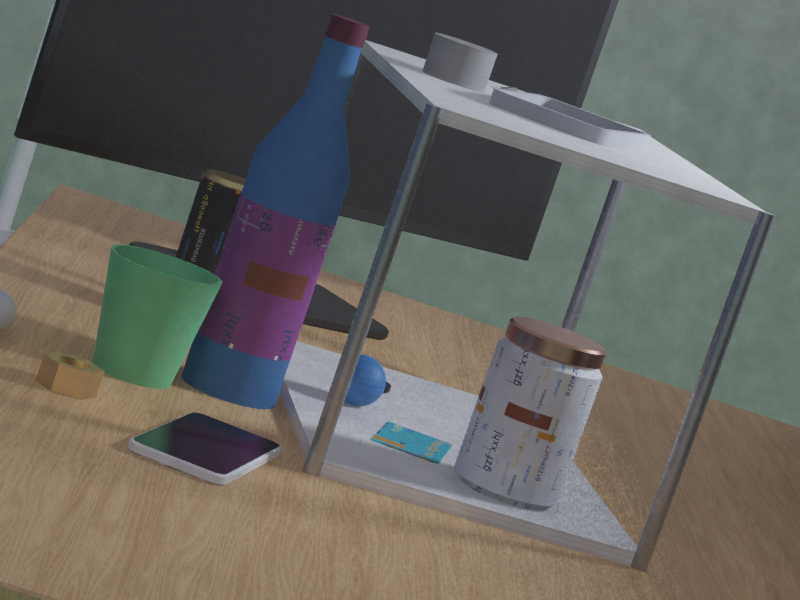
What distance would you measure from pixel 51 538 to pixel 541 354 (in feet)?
1.675

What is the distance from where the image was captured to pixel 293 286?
198.9cm

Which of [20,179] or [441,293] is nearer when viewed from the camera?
[20,179]

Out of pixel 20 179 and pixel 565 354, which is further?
pixel 20 179

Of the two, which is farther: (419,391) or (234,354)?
(419,391)

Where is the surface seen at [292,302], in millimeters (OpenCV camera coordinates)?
(-81, 2, 1993)

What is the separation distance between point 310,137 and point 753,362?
320.3 cm

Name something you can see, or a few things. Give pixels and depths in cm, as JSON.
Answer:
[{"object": "cap", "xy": [459, 62], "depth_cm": 206.2}, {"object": "phone", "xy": [205, 448], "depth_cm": 179.7}]

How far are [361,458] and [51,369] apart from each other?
0.235 m

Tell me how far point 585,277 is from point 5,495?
834mm

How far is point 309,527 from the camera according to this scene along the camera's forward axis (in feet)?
5.636

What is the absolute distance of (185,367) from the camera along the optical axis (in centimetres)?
202.1

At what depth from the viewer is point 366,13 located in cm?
243.3

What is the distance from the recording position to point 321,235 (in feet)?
6.528

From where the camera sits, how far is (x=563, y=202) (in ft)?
16.347

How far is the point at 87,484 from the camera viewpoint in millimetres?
1641

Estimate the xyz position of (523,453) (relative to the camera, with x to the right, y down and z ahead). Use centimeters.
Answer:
(9.0, 11.2, 191.3)

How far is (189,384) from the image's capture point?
6.589 feet
